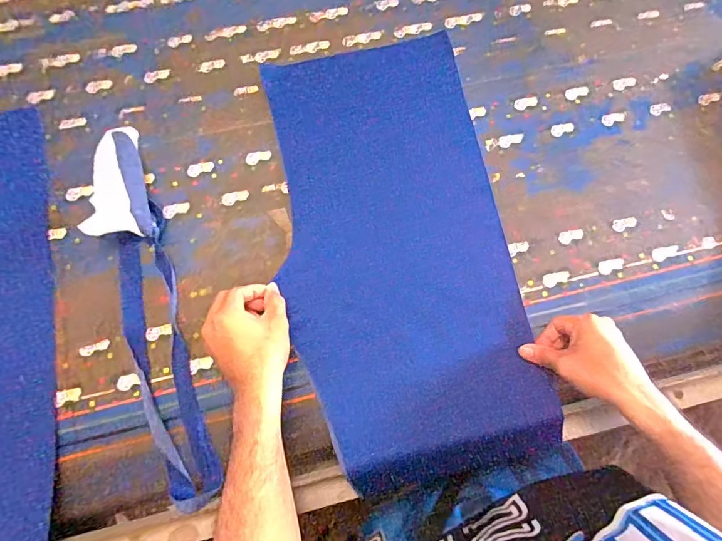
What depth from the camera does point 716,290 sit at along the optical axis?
20.82 inches

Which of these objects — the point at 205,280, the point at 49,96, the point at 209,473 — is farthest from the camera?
the point at 49,96

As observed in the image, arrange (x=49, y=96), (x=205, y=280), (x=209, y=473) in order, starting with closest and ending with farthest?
1. (x=209, y=473)
2. (x=205, y=280)
3. (x=49, y=96)

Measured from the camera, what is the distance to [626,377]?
16.72 inches

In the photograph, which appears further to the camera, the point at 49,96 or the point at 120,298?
the point at 49,96

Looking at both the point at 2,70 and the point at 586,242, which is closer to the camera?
the point at 586,242

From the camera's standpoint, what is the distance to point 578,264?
1.792 ft

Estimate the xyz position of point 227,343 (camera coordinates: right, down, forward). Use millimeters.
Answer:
(-136, 76, 474)

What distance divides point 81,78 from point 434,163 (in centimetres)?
51.0

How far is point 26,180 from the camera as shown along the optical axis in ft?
2.03

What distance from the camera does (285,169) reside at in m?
0.60

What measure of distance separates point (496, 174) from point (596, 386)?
0.974 feet

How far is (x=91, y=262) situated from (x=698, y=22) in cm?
94.1

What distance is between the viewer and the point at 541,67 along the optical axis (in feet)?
2.03

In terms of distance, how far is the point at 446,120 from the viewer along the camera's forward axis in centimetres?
60.5

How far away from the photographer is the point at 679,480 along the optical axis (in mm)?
389

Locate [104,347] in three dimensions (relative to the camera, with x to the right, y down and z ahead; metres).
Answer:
(-0.304, 0.093, 0.565)

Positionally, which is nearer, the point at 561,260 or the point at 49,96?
the point at 561,260

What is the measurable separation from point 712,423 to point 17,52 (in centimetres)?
206.4

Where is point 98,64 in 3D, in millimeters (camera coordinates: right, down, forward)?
(-366, -291, 664)

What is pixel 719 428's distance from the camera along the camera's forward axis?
4.646 feet

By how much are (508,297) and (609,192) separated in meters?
0.21

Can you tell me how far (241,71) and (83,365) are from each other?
0.43 metres
